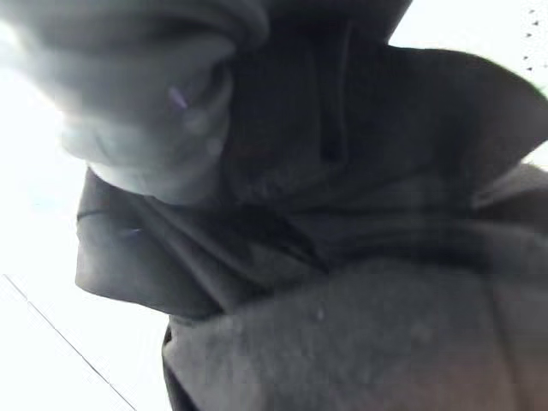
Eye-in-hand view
the spot at (139, 134) depth (from camera):
6.6 cm.
the spot at (455, 308) depth (from camera):
8.2 cm.
the spot at (351, 323) depth (from camera):
8.4 cm.
the spot at (348, 46) depth (from camera):
8.1 cm.
the spot at (415, 125) depth (from camera):
8.6 cm.
